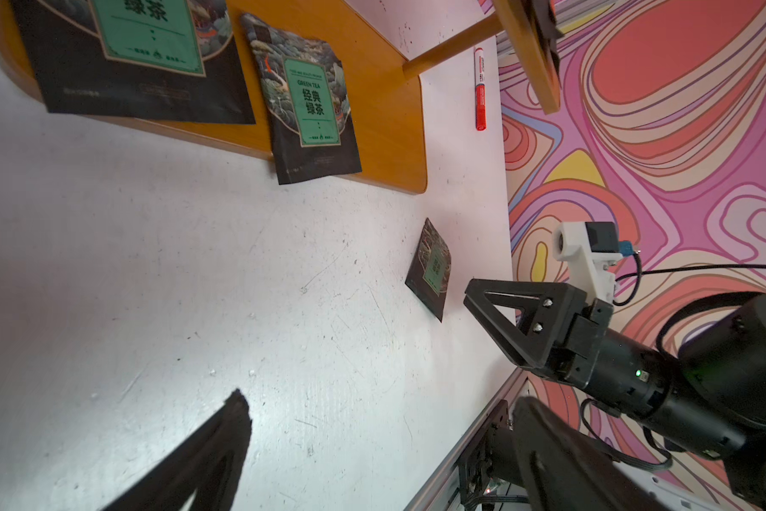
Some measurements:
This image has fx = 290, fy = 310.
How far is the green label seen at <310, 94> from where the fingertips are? About 18.2 cm.
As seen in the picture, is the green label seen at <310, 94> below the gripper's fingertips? No.
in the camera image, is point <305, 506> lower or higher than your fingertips Lower.
